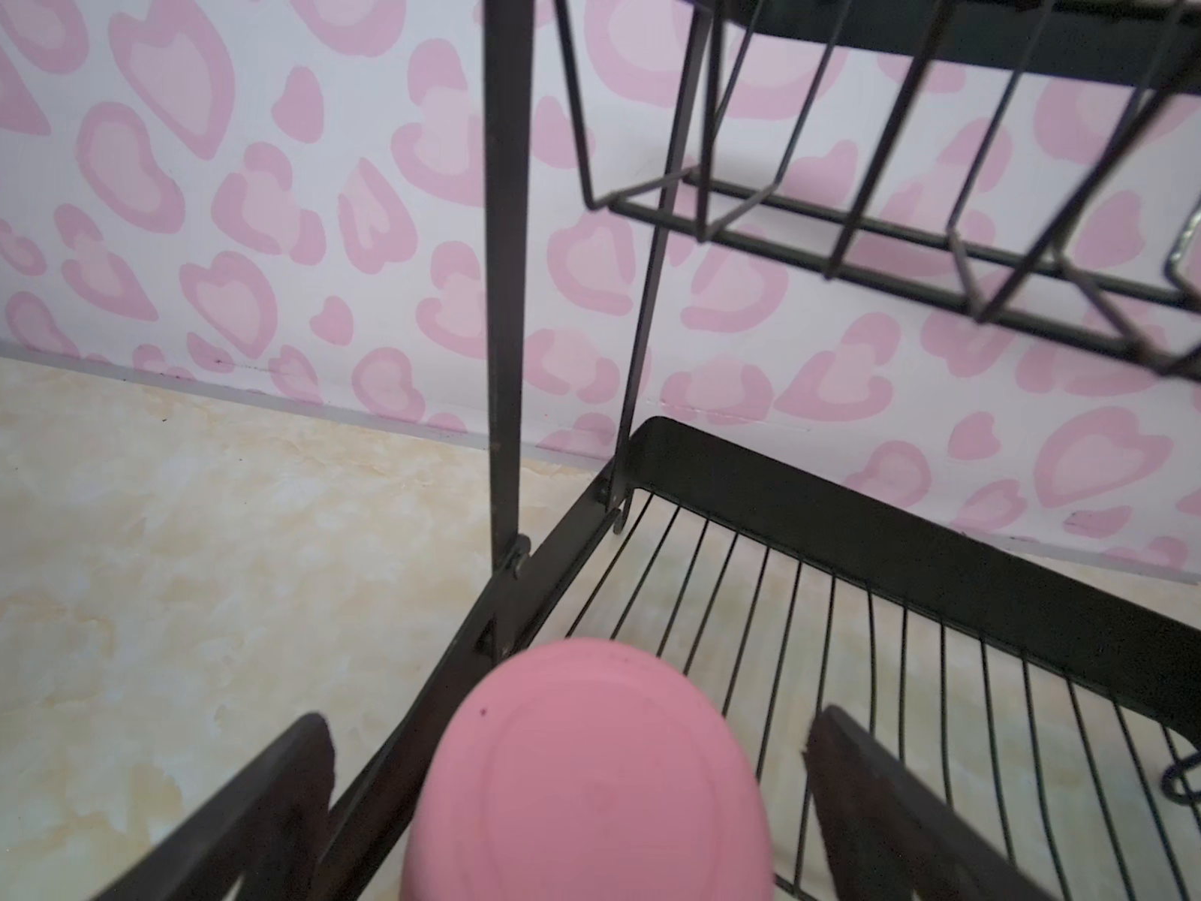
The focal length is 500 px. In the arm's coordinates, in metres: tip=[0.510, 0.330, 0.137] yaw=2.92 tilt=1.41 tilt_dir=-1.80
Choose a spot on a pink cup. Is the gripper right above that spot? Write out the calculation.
Pink cup: pixel (593, 796)
Where the gripper would land: (560, 741)
Offset right in the picture ≈ 0.004 m
Offset up in the picture ≈ -0.010 m
Picture right, in the arm's axes = (cos(yaw), sin(yaw)) = (cos(2.92), sin(2.92)) = (-0.976, 0.220)
Picture up, in the arm's axes = (-sin(yaw), cos(yaw)) = (-0.220, -0.976)
Move = offset right × picture right + offset up × picture up = 0.004 × (-0.976, 0.220) + (-0.010) × (-0.220, -0.976) = (-0.002, 0.011) m
Target = tip + move = (0.510, 0.330) + (-0.002, 0.011) = (0.508, 0.341) m
Distance to move = √((-0.002)² + 0.011²) = 0.011 m
Lined up (within 0.02 m)? 0.011 < 0.02, so yes
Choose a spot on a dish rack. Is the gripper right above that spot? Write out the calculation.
Dish rack: pixel (1078, 724)
Where the gripper would land: (560, 741)
Offset right in the picture ≈ 0.249 m
Offset up in the picture ≈ 0.072 m
Picture right, in the arm's axes = (cos(yaw), sin(yaw)) = (cos(2.92), sin(2.92)) = (-0.976, 0.220)
Picture up, in the arm's axes = (-sin(yaw), cos(yaw)) = (-0.220, -0.976)
Move = offset right × picture right + offset up × picture up = 0.249 × (-0.976, 0.220) + 0.072 × (-0.220, -0.976) = (-0.259, -0.015) m
Target = tip + move = (0.510, 0.330) + (-0.259, -0.015) = (0.251, 0.315) m
Distance to move = √((-0.259)² + (-0.015)²) = 0.259 m
Lined up (within 0.02 m)? 0.259 ≥ 0.02, so no
